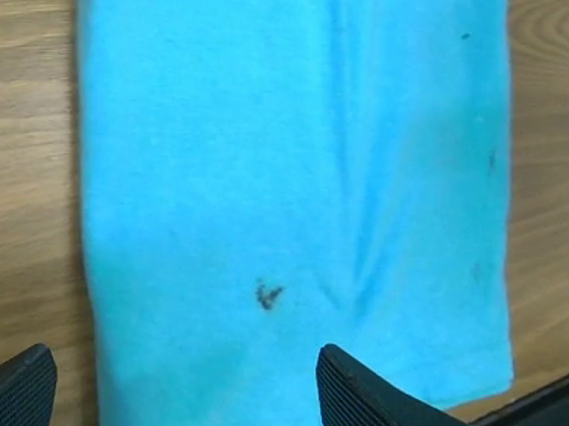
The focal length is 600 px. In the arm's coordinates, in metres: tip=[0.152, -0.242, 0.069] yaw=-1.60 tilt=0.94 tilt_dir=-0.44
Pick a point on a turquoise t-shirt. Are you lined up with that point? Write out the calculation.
Turquoise t-shirt: at (295, 188)
Where the gripper would land if lowered vertically: (111, 338)
Offset right in the picture ≈ 0.076 m
Offset up in the picture ≈ 0.052 m
Picture right, in the arm's axes = (cos(yaw), sin(yaw)) = (cos(-1.60), sin(-1.60)) = (-0.029, -1.000)
Picture up, in the arm's axes = (-sin(yaw), cos(yaw)) = (1.000, -0.029)
Move = offset right × picture right + offset up × picture up = 0.076 × (-0.029, -1.000) + 0.052 × (1.000, -0.029) = (0.050, -0.078) m
Goal = tip + move = (0.152, -0.242) + (0.050, -0.078) = (0.202, -0.320) m
Distance to move = √(0.050² + (-0.078)²) = 0.093 m
Lined up (within 0.02 m)? 0.093 ≥ 0.02, so no
